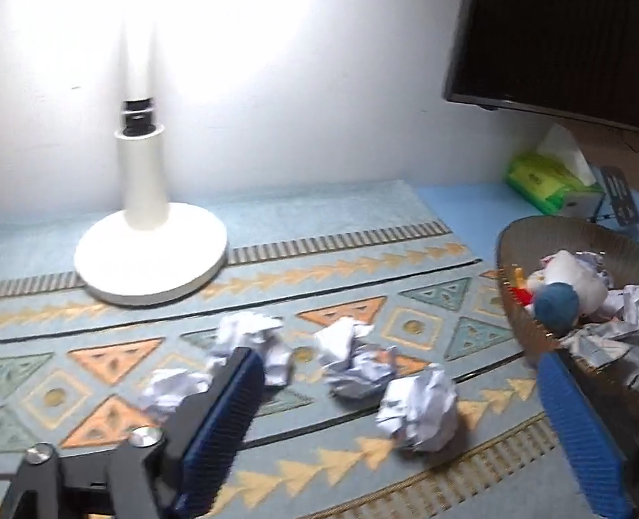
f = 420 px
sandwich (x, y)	Not in this picture
crumpled paper ball (x, y)	(420, 409)
the white lamp @ (150, 257) camera range (inches)	14.1
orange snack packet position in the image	Not in the image
green tissue pack position in the image	(544, 183)
